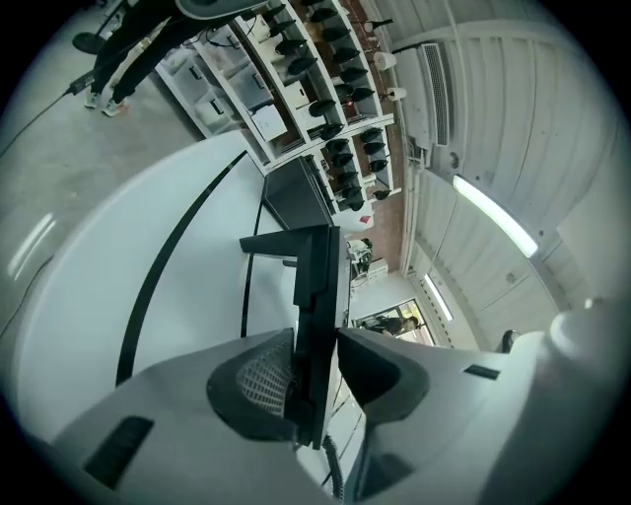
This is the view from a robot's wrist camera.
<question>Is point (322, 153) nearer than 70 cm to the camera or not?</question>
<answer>no</answer>
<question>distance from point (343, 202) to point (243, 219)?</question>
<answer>224.6 cm</answer>
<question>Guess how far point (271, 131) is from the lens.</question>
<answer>126.8 cm</answer>
